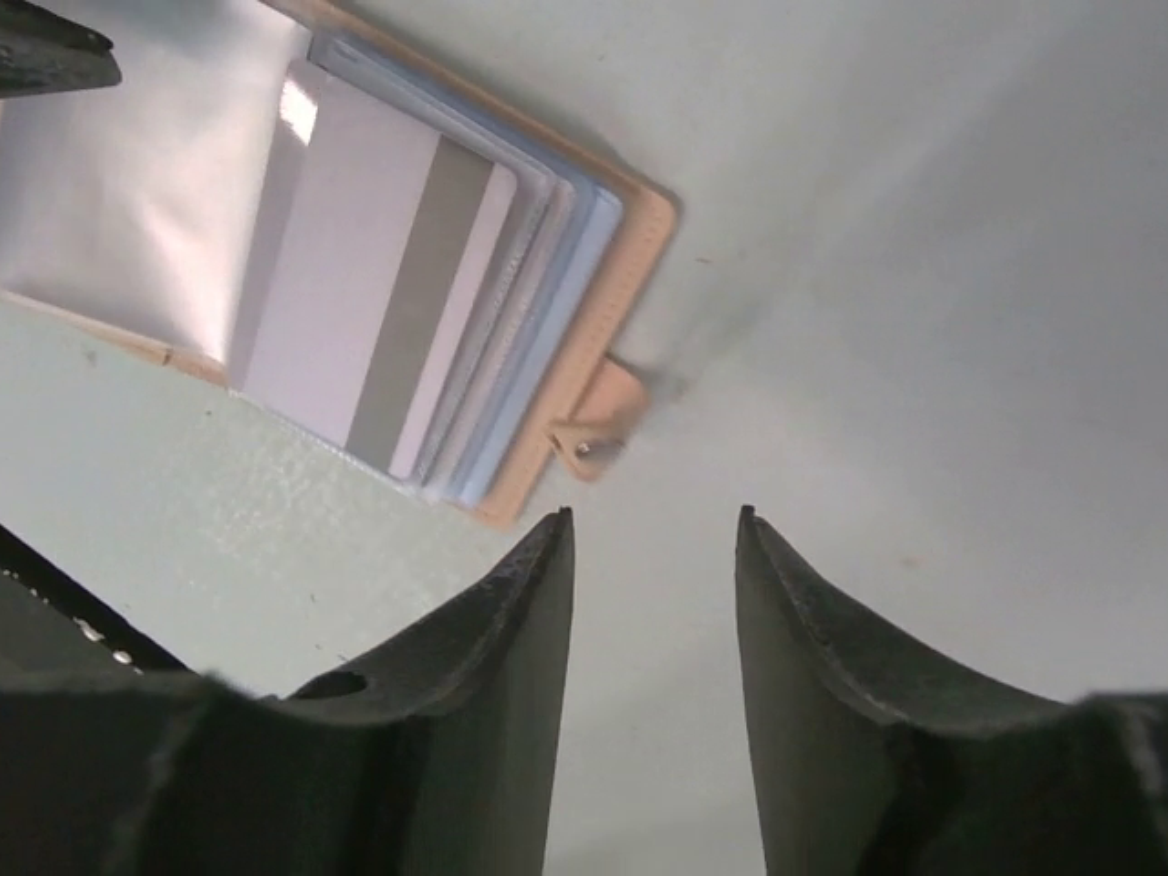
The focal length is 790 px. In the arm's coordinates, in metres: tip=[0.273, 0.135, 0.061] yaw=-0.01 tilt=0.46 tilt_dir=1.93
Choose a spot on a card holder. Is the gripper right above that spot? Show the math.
Card holder: pixel (594, 400)
Going straight down, the gripper lands at: (693, 409)
Error right in the picture ≈ -0.025 m
Error up in the picture ≈ 0.001 m
Picture right, in the arm's axes = (cos(yaw), sin(yaw)) = (cos(-0.01), sin(-0.01)) = (1.000, -0.010)
Picture up, in the arm's axes = (-sin(yaw), cos(yaw)) = (0.010, 1.000)
Move = error right × picture right + error up × picture up = -0.025 × (1.000, -0.010) + 0.001 × (0.010, 1.000) = (-0.025, 0.001) m
New position = tip + move = (0.273, 0.135) + (-0.025, 0.001) = (0.248, 0.136) m
Distance to move = √((-0.025)² + 0.001²) = 0.025 m
Lined up (within 0.02 m)? 0.025 ≥ 0.02, so no
